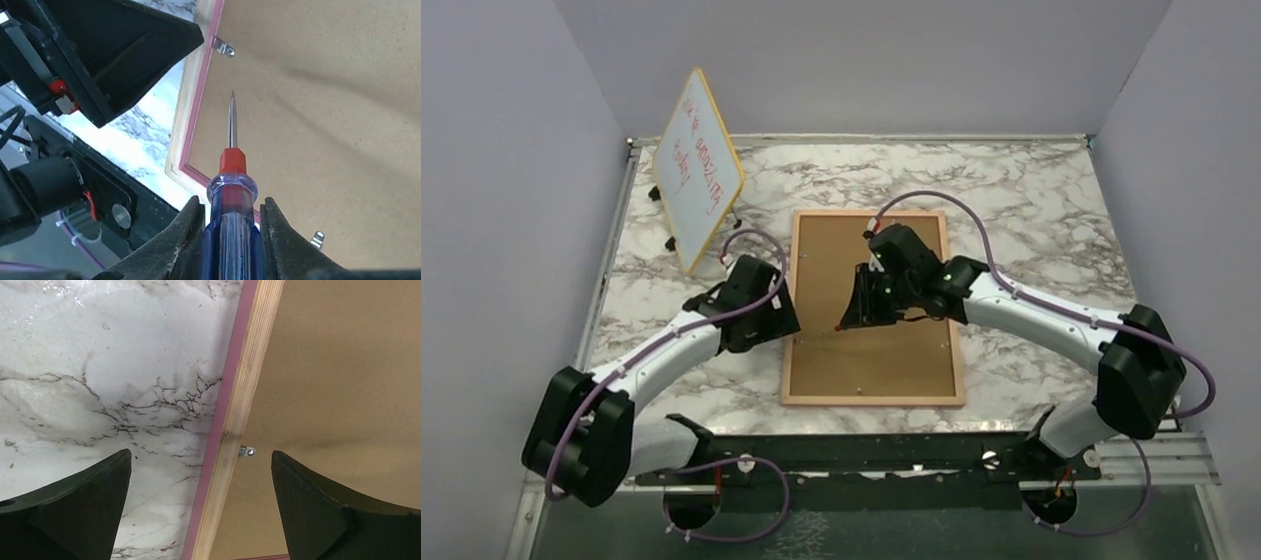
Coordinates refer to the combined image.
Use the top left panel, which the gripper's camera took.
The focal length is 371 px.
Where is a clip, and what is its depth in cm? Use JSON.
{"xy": [223, 47], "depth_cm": 25.9}
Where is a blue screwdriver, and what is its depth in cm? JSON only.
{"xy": [228, 259], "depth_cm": 11.4}
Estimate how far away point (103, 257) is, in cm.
47.9
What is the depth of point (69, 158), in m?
0.426
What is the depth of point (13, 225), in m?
0.351
